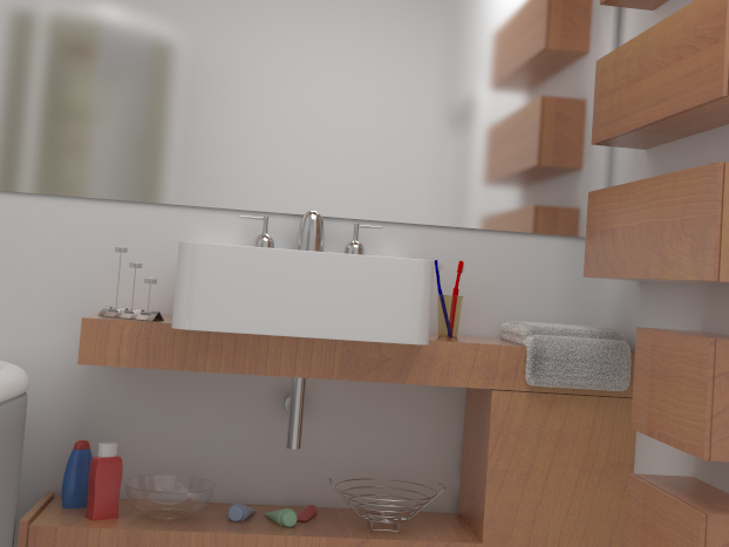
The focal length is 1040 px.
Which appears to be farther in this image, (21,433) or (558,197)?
(558,197)

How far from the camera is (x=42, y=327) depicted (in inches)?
122

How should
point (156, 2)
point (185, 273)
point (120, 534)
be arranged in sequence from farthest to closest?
point (156, 2)
point (120, 534)
point (185, 273)

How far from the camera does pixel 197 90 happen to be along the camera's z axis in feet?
10.3

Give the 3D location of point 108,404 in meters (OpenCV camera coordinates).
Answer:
(-0.75, 0.38, 3.12)

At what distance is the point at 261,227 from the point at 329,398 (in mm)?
558

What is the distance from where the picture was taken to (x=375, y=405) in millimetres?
3202

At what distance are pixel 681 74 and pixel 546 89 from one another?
3.11 feet

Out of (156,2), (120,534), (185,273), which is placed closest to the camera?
(185,273)

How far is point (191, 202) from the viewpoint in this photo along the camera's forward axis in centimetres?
314

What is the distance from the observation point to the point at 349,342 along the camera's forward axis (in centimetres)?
283

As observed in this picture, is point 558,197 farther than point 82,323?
Yes

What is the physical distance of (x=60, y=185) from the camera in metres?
3.10

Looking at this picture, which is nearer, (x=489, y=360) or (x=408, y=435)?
(x=489, y=360)

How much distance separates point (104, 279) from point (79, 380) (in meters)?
0.30

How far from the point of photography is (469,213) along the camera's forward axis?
322cm

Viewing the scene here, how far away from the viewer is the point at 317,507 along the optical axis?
317cm

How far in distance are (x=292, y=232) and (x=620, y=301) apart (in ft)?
3.32

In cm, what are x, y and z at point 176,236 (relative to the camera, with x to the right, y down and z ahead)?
(-56, -11, 314)

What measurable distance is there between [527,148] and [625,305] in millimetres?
579

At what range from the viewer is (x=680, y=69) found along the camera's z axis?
2.33m

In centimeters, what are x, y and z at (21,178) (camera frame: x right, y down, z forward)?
(-101, -28, 309)

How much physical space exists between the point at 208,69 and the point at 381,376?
3.54ft
